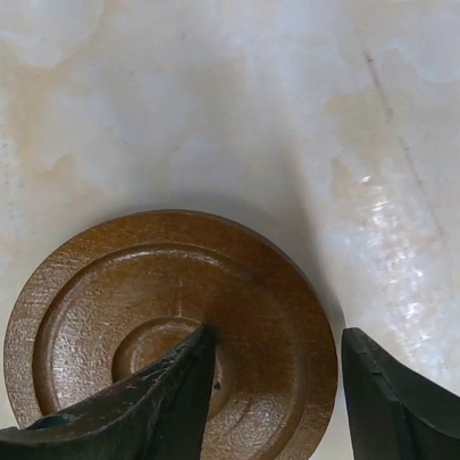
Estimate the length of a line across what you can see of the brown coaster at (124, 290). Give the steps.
Physical size ~ 11.0 cm
Edge pixels: (34, 274), (325, 429)
Size in the image = sqrt((325 - 34)**2 + (429 - 274)**2) = 330 px
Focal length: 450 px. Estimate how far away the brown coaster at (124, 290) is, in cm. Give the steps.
Distance from the camera = focal length * physical size / size in the image = 450 * 11.0 / 330 = 15.0 cm
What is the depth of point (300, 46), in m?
0.137
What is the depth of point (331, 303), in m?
0.155
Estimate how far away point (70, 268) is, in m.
0.142
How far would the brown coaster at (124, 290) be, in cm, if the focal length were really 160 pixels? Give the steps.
Distance from the camera = focal length * physical size / size in the image = 160 * 11.0 / 330 = 5.3 cm
